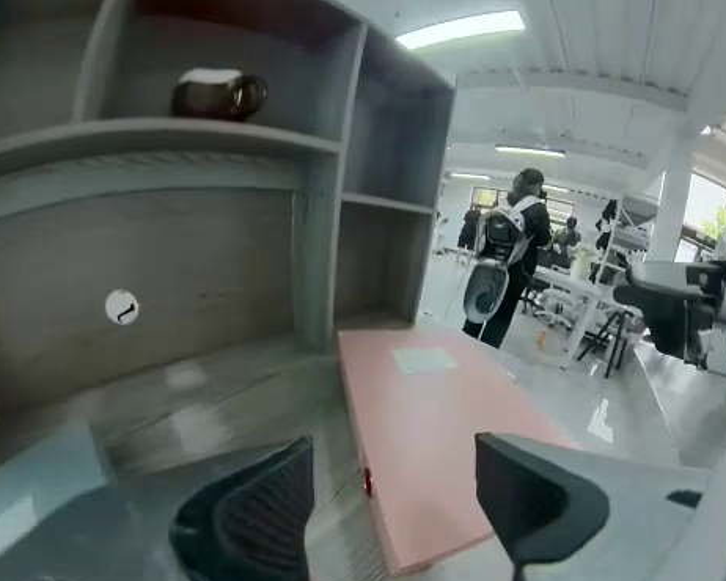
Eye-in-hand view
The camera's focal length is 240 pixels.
camera depth of pixel (x=299, y=302) (cm):
47.7
pixel (x=396, y=165) depth (from camera) (cm):
56.1
viewer distance to pixel (x=346, y=539) (cm):
15.0
range pixel (x=561, y=145) to pixel (x=354, y=377) (cm):
514.6
more remote of pixel (x=354, y=377) and pixel (x=387, y=153):
pixel (x=387, y=153)
dist pixel (x=299, y=302) to pixel (x=396, y=165) (cm):
40.1
distance between pixel (x=365, y=165) and pixel (x=387, y=153) (cm):
7.5
depth of pixel (x=365, y=165) (cm):
51.7
